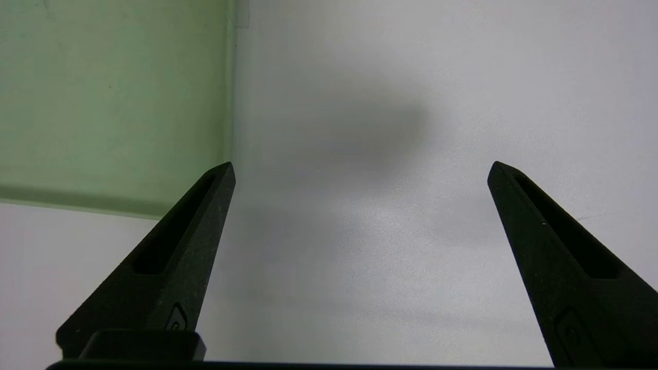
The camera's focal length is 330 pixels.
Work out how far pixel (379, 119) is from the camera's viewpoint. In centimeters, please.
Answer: 18.9
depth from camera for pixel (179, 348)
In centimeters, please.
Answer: 5.4
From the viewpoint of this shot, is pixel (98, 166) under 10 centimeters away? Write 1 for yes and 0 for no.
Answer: 0
